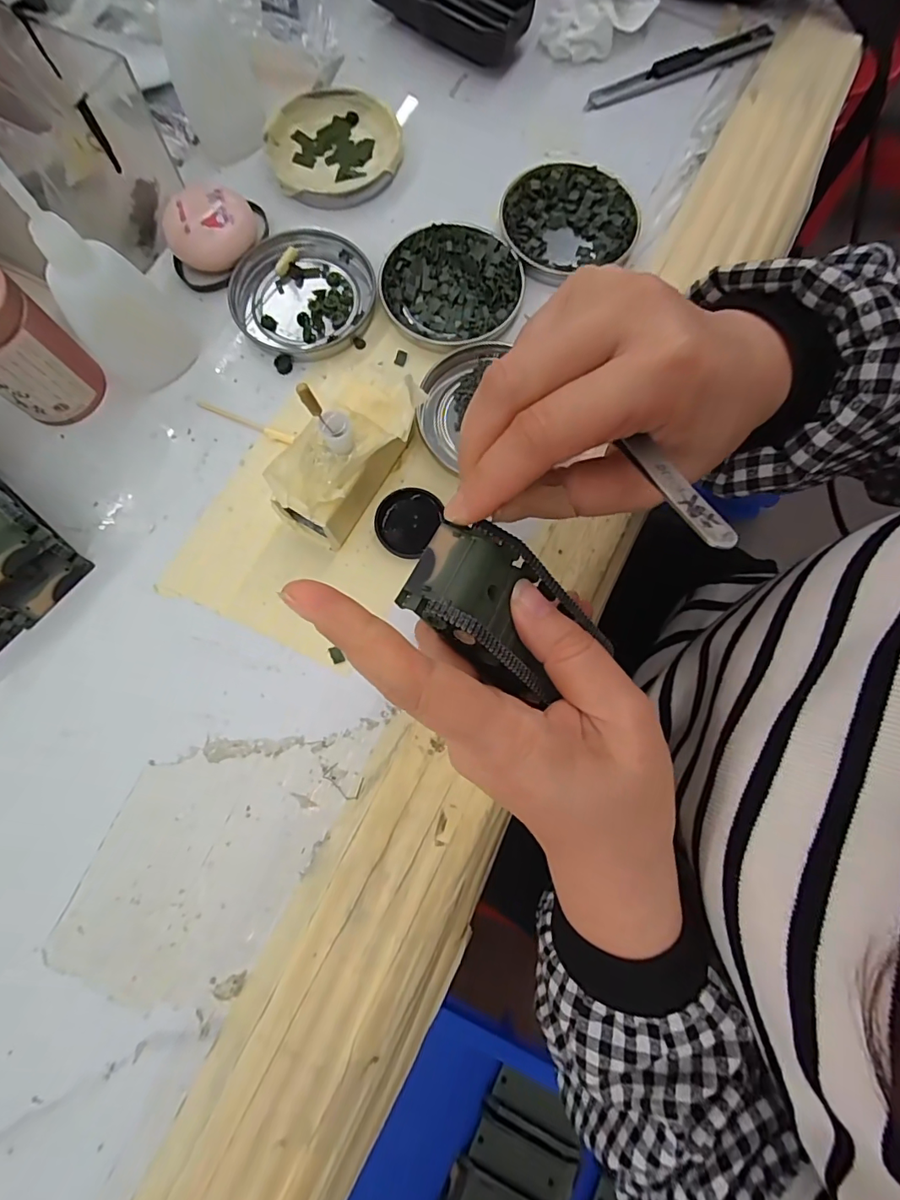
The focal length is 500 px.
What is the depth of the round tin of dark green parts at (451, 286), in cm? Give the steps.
Edge pixels: (378, 284), (524, 284)
Actual size across the view ≈ 8.2 cm
Size in the image = 524 - 378 = 146 px
Distance from the camera = focal length * actual size / size in the image = 500 * 8.2 / 146 = 28.1 cm
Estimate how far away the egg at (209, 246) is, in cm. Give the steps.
Edge pixels: (212, 187), (212, 293)
Actual size across the view ≈ 5.9 cm
Size in the image = 293 - 187 = 106 px
Distance from the camera = focal length * actual size / size in the image = 500 * 5.9 / 106 = 27.8 cm
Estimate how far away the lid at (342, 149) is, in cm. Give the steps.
Edge pixels: (266, 148), (403, 148)
Actual size across the view ≈ 8.4 cm
Size in the image = 403 - 266 = 137 px
Distance from the camera = focal length * actual size / size in the image = 500 * 8.4 / 137 = 30.7 cm
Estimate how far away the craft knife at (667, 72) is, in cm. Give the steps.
Edge pixels: (587, 98), (774, 35)
Actual size across the view ≈ 12.6 cm
Size in the image = sqrt((774 - 587)^2 + (98 - 35)^2) = 197 px
Distance from the camera = focal length * actual size / size in the image = 500 * 12.6 / 197 = 32.0 cm
